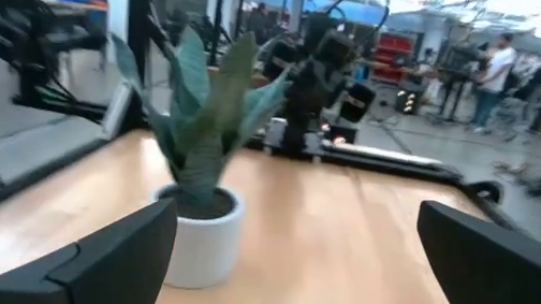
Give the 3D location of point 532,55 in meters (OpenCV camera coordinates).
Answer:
(3.602, -1.326, 4.781)

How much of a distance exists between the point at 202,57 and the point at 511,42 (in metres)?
5.778

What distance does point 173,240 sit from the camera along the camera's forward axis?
0.104 meters

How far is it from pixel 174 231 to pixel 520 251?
8.8 cm

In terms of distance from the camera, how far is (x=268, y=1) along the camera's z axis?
4.560 metres

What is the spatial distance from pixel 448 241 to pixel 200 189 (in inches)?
10.44

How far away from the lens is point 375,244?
18.69 inches

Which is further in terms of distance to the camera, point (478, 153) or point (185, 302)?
point (478, 153)

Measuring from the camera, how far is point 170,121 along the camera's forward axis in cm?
33.5

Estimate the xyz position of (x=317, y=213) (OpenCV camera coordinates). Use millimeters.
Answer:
(71, 93, 532)

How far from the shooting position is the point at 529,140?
5011 mm

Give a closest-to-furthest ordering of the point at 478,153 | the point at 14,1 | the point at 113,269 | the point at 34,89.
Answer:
1. the point at 113,269
2. the point at 14,1
3. the point at 34,89
4. the point at 478,153

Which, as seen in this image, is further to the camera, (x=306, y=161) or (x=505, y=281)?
(x=306, y=161)

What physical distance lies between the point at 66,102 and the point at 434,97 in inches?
213.11

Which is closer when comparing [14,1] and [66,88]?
[14,1]

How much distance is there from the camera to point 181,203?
1.122ft

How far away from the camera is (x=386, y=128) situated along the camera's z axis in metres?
4.878

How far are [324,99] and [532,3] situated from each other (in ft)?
18.479

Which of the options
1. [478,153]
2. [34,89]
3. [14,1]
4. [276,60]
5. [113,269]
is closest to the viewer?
[113,269]

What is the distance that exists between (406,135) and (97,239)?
4.999 m

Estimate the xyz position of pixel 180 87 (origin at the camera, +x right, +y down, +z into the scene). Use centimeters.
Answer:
(-8.1, -5.8, 31.6)

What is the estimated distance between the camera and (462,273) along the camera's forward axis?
87mm

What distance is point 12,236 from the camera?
36.4 centimetres
